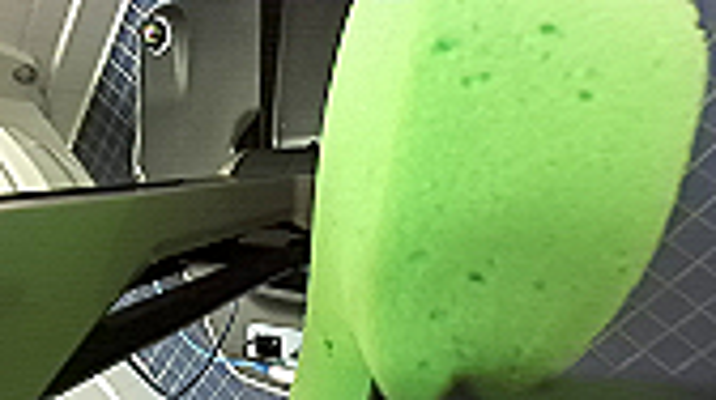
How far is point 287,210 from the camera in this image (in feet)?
0.835

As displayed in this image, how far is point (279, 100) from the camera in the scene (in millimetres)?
513

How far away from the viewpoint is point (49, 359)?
12.3cm

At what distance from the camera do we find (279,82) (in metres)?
0.514

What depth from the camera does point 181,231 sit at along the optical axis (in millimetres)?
170

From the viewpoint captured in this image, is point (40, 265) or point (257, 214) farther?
point (257, 214)

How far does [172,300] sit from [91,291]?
0.051 metres

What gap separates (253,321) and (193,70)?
365mm

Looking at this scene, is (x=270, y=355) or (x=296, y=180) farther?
(x=270, y=355)

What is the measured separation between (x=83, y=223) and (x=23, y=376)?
0.051 meters

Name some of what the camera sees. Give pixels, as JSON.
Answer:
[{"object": "bright green sponge", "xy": [500, 202]}]

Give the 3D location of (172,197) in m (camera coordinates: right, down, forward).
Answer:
(-0.078, -0.002, 0.165)

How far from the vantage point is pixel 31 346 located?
0.386 feet

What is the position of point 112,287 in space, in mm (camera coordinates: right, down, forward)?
(-90, 32, 141)

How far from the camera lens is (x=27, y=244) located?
11.4cm

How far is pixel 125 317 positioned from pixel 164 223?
0.044 meters

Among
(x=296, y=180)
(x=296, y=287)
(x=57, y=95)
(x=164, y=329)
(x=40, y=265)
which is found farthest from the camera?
(x=57, y=95)

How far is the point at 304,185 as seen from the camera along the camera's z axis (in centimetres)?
27.0
